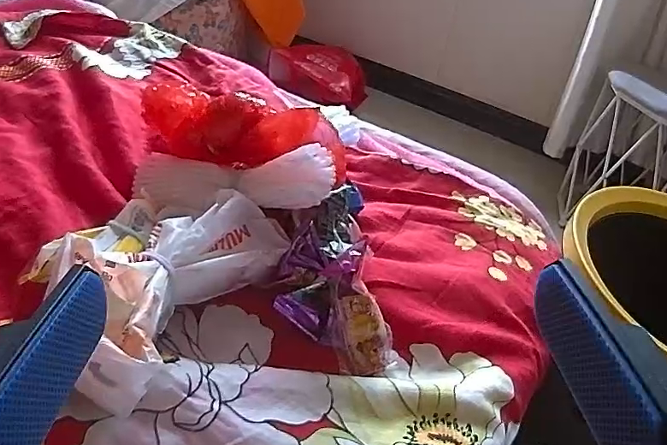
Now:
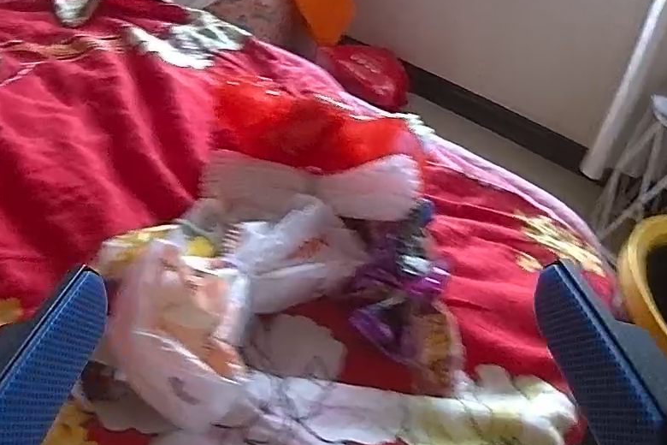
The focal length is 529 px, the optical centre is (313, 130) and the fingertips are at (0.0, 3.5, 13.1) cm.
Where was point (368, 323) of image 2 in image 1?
[293, 308]
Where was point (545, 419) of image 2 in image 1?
[481, 394]
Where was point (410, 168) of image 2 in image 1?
[323, 156]
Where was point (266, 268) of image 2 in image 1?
[186, 260]
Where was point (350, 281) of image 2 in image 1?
[274, 269]
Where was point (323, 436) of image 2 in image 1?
[248, 417]
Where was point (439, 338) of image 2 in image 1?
[363, 319]
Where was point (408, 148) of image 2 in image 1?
[323, 137]
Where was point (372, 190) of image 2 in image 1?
[287, 180]
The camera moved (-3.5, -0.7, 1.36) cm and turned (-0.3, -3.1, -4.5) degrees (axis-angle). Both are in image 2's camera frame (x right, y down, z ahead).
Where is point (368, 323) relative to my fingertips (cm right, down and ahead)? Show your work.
In image 1: (293, 308)
Lens distortion: too large to triangulate
Depth ≈ 27.4 cm
Right of the camera ≈ 3.0 cm
Down from the camera ≈ 10.5 cm
Offset = (right, down, depth) - fingertips = (3.0, 10.5, 27.4) - (0.0, 3.5, 13.1) = (3.0, 7.0, 14.3) cm
Between the fingers? no
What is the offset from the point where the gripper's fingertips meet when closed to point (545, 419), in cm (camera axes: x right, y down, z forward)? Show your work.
In image 1: (481, 394)
Lens distortion: too large to triangulate
Depth ≈ 24.7 cm
Right of the camera ≈ 13.3 cm
Down from the camera ≈ 16.5 cm
Offset = (right, down, depth) - fingertips = (13.3, 16.5, 24.7) - (0.0, 3.5, 13.1) = (13.3, 13.0, 11.6) cm
Between the fingers? no
